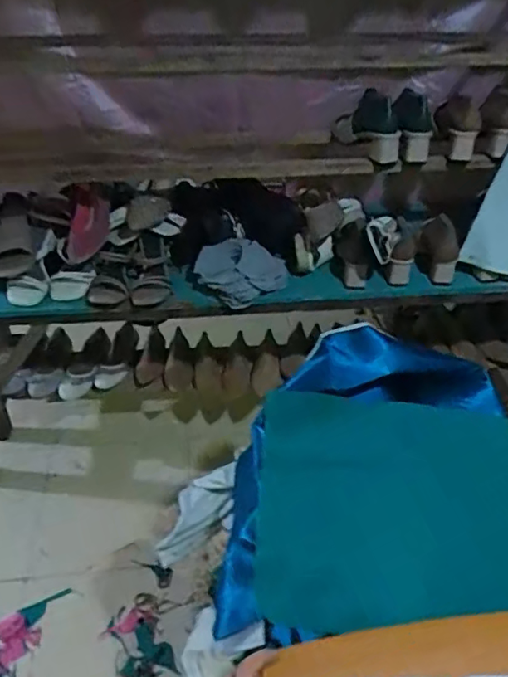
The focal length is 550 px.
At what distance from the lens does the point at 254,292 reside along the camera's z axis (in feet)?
3.87

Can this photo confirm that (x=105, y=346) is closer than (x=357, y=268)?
No

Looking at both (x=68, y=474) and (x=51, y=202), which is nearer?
(x=51, y=202)

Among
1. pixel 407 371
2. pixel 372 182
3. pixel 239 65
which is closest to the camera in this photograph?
pixel 407 371

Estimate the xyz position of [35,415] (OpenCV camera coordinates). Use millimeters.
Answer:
(-682, 240, 1703)

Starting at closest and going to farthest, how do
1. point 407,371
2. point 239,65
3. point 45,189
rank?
1. point 407,371
2. point 239,65
3. point 45,189

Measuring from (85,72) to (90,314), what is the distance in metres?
0.46

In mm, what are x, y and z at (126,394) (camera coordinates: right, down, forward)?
(-406, 179, 1741)

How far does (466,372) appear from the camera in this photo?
0.89m

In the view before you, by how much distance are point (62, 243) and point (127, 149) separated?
269 mm

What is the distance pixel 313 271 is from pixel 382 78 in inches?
18.54

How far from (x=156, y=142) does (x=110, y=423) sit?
3.100ft

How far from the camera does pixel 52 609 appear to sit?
4.202ft

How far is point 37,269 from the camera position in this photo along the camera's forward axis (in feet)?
3.84

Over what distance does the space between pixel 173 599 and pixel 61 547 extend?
0.32 m

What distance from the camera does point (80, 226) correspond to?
121.0cm

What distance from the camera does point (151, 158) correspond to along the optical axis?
1.17m

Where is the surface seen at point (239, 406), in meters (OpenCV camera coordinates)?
(-0.045, 0.212, 1.714)

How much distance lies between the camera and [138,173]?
1.19 metres

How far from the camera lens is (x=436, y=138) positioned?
1183 millimetres

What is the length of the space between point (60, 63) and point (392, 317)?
1215mm

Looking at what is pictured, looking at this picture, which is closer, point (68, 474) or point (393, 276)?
point (393, 276)

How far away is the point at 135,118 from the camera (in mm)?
1232
